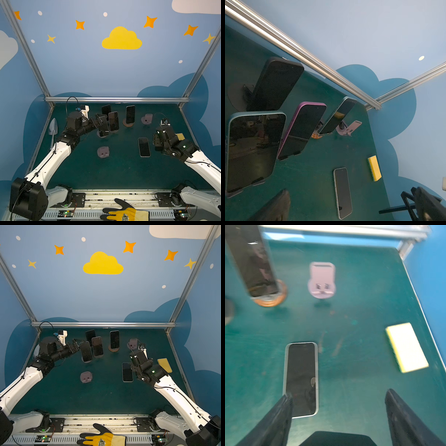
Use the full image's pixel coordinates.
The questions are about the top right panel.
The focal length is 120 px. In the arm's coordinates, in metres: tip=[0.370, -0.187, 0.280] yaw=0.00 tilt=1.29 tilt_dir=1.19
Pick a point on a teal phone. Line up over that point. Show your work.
Teal phone: at (252, 151)
Going straight down, the gripper lands at: (235, 212)
Error right in the image ≈ -0.038 m (measured parallel to the ground, though from here the point appears right of the landing spot)
Error up in the image ≈ 0.066 m
Image right, in the arm's axes = (cos(yaw), sin(yaw)) = (cos(0.00), sin(0.00)) = (1.000, 0.000)
Image up, in the arm's axes = (-sin(yaw), cos(yaw)) = (0.000, 1.000)
Move = error right · image right + error up · image up = -0.038 · (1.000, 0.000) + 0.066 · (0.000, 1.000) = (-0.038, 0.066) m
New position = tip + move = (0.370, -0.187) + (-0.038, 0.066) = (0.332, -0.121) m
Length of the move = √((-0.038)² + 0.066²) = 0.076 m
Lined up before the move (within 0.02 m)? 0.076 ≥ 0.02, so no
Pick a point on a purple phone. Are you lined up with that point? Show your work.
Purple phone: at (302, 130)
Going straight down, the gripper lands at: (235, 212)
Error right in the image ≈ 0.025 m
Error up in the image ≈ 0.129 m
Image right, in the arm's axes = (cos(yaw), sin(yaw)) = (cos(0.00), sin(0.00)) = (1.000, 0.000)
Image up, in the arm's axes = (-sin(yaw), cos(yaw)) = (0.000, 1.000)
Move = error right · image right + error up · image up = 0.025 · (1.000, 0.000) + 0.129 · (0.000, 1.000) = (0.025, 0.129) m
New position = tip + move = (0.370, -0.187) + (0.025, 0.129) = (0.395, -0.058) m
Length of the move = √(0.025² + 0.129²) = 0.131 m
Lined up (within 0.02 m)? 0.131 ≥ 0.02, so no
